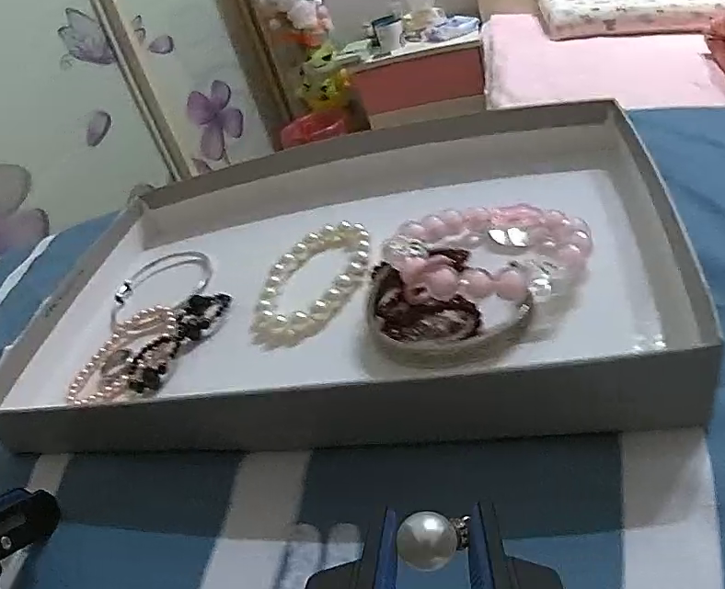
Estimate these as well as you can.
Give me the direct distance from pixel (306, 98) to pixel (465, 288). Answer in centimeters. A rough figure will do. Answer in JSON.
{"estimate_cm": 209}
dist pixel (167, 423) to pixel (494, 299) (centimeters)? A rough figure will do. Answer in JSON.
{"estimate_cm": 14}
What's the distance to pixel (367, 140) from the camera position (centimeters)? A rough figure will do. Answer in JSON.
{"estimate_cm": 34}
Please tell me the depth of pixel (85, 35) as seen from the camera. Answer in centimeters. A rough figure will do. Answer in JSON.
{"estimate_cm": 129}
How far is pixel (697, 50) from me, looking through this camera (centimeters)? A rough figure will do. Answer in JSON.
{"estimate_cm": 126}
Next: depth of pixel (306, 98) minus depth of pixel (494, 299). Answer in centimeters. A rough figure will do. Answer in JSON.
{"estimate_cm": 192}
